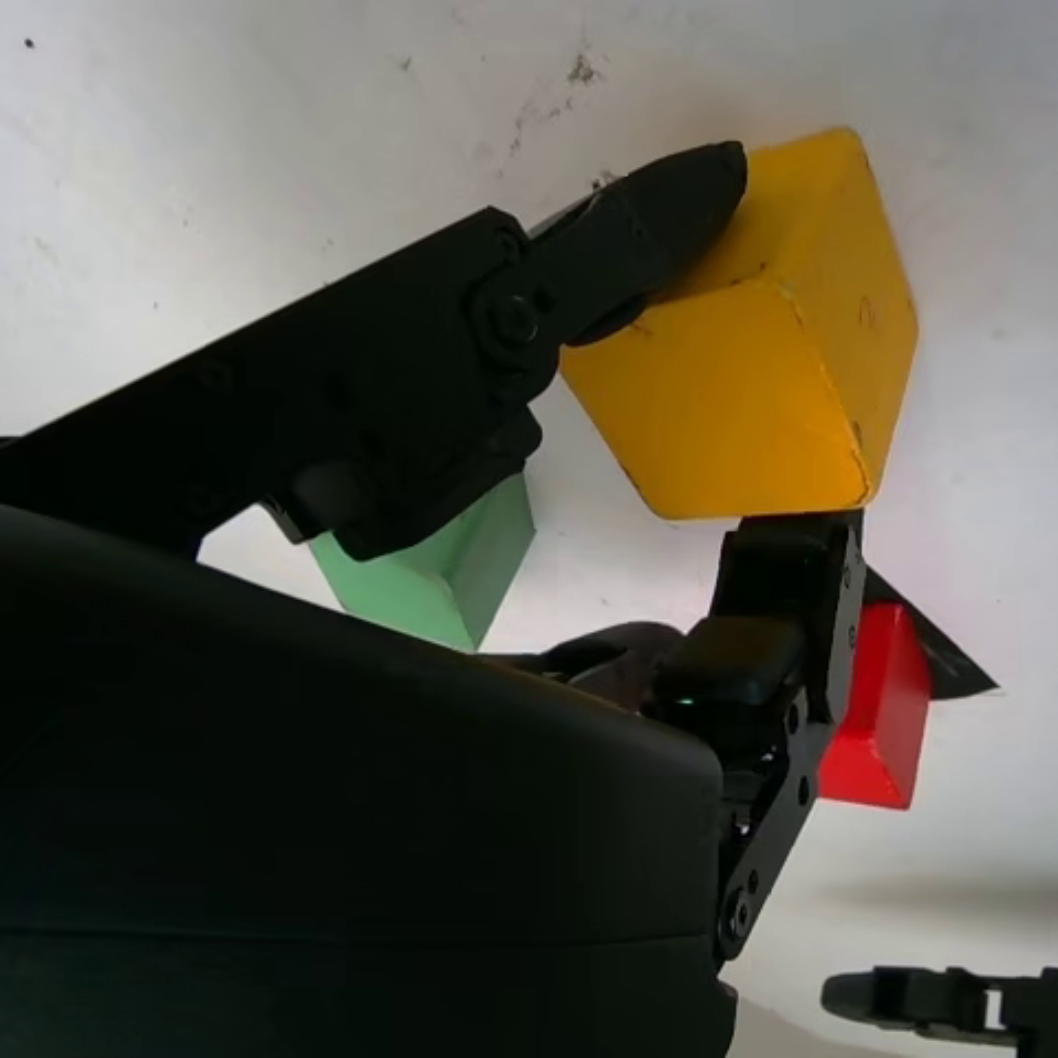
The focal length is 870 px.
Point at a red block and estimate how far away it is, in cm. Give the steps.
Pixel: (871, 761)
Opposite edges: (863, 802), (899, 607)
Span in pixels = √((899 - 863)² + (802 - 607)²) = 198 px
Real span ≈ 5.9 cm
Depth = focal length × real span / span in pixels = 870 × 5.9 / 198 = 25.9 cm
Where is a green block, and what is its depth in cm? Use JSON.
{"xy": [439, 589], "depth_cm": 23.6}
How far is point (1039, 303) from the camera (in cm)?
16.5
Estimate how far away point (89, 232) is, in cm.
24.5
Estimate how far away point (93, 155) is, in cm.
21.9
